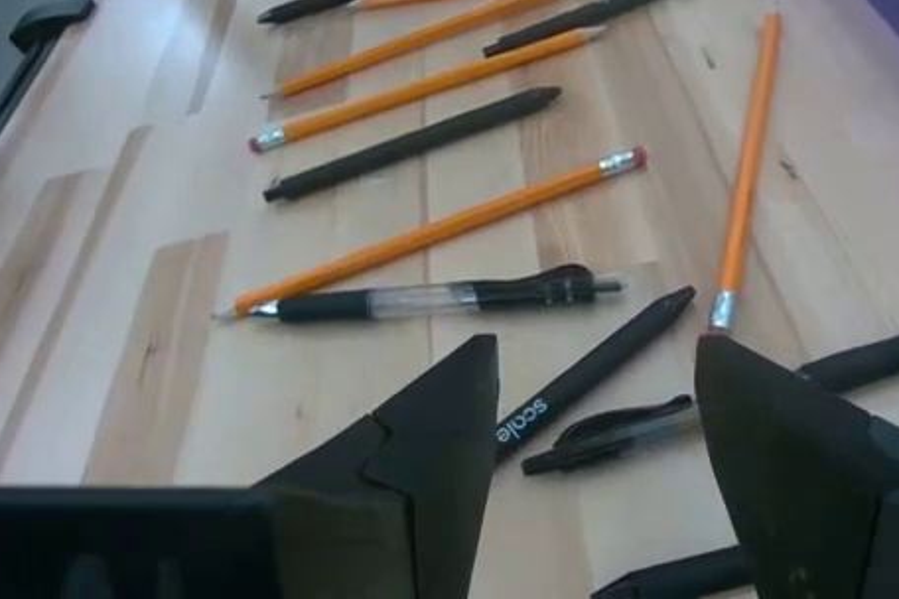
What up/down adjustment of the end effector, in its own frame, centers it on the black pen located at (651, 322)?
down by 41 mm
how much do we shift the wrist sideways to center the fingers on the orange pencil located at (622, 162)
right by 23 mm
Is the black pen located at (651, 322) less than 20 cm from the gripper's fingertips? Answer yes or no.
yes
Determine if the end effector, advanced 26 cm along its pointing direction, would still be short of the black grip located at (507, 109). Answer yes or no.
no
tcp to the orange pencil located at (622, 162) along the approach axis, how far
160 mm
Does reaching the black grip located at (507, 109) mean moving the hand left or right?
left
